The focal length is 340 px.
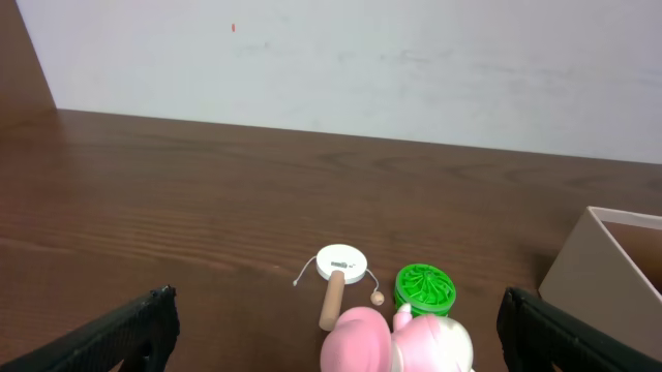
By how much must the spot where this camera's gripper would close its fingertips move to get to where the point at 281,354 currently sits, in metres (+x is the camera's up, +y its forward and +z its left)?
(-0.094, 0.159, 0.039)

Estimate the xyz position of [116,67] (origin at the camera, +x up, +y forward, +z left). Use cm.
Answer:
(21.0, 58.5, 38.2)

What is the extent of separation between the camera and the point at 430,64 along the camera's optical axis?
53.5cm

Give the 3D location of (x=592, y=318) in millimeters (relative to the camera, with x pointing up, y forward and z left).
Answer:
(-89, 225, -175)

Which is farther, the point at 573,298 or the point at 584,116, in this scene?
the point at 584,116

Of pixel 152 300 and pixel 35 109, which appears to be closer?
pixel 152 300

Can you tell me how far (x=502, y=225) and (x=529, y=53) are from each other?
0.29m

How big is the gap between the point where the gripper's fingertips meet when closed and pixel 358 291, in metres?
0.23

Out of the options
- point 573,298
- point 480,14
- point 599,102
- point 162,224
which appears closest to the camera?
point 573,298

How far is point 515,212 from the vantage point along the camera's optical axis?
0.44 meters

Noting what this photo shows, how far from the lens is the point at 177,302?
0.945 feet

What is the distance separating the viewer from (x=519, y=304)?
3.24 inches

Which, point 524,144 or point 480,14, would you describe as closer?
point 480,14

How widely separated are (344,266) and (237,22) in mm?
427

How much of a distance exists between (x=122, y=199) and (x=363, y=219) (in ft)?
0.97

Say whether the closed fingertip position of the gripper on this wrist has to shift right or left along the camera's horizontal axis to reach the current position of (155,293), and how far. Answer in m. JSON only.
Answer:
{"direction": "left", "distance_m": 0.046}

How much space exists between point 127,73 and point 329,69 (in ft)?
1.18

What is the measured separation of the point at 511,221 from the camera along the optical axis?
16.59 inches

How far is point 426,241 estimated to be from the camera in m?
0.38

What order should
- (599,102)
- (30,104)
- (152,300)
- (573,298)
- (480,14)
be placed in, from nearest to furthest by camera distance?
1. (152,300)
2. (573,298)
3. (480,14)
4. (599,102)
5. (30,104)

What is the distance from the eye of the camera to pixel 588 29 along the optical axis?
19.26 inches

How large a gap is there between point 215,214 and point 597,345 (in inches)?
15.08

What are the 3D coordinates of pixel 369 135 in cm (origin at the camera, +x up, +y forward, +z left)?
(9.3, 61.0, -6.5)

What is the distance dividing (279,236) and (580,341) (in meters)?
0.33

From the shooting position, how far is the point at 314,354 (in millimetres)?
256

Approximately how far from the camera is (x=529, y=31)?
0.50 metres

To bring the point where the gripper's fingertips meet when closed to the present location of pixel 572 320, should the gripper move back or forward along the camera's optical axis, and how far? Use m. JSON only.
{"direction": "back", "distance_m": 0.024}
